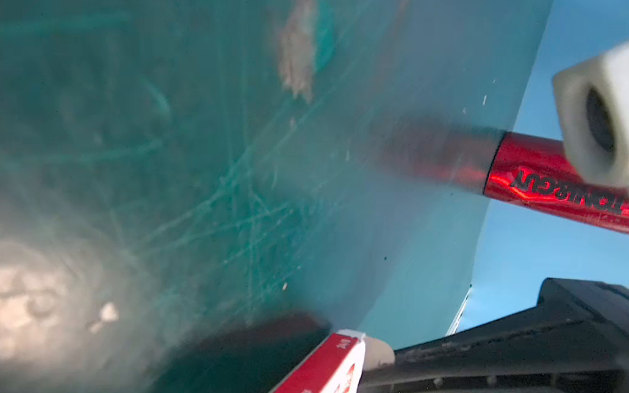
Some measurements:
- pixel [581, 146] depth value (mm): 127
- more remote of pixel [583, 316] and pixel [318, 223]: pixel [583, 316]
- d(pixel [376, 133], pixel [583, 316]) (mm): 90
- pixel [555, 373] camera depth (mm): 123
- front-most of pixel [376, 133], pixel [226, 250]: pixel [226, 250]
